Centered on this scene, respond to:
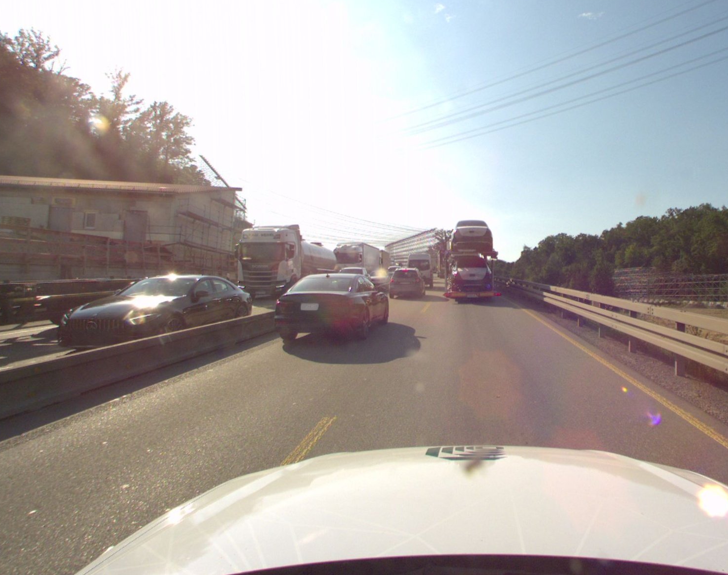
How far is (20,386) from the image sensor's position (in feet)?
19.8

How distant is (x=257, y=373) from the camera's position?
297 inches

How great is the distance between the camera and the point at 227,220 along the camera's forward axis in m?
44.9

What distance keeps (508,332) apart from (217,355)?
622 centimetres

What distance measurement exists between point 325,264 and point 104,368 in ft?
87.7

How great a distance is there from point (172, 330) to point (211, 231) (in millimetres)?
33228

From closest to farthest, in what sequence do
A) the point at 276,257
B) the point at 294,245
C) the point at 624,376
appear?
the point at 624,376 → the point at 276,257 → the point at 294,245

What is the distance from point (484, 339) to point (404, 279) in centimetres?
1439

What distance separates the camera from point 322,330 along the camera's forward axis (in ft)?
32.0

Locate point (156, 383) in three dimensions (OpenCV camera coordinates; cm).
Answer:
(-269, 127, 720)

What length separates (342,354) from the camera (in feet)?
29.2

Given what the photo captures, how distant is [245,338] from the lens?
11.1 metres

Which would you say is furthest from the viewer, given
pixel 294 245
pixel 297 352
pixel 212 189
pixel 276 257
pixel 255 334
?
pixel 212 189

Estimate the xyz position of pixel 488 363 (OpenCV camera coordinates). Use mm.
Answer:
(2016, 1212, 7451)

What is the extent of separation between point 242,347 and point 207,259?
1230 inches

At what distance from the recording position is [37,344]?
11.6 m

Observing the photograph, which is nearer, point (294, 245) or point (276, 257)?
point (276, 257)

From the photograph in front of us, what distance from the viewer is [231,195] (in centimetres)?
4544

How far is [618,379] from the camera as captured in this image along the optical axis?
5.88 metres

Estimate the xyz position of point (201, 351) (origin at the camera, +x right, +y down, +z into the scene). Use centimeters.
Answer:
(-278, 112, 939)

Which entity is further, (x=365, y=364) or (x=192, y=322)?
(x=192, y=322)

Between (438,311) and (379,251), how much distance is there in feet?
143

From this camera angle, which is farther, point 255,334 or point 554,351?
point 255,334
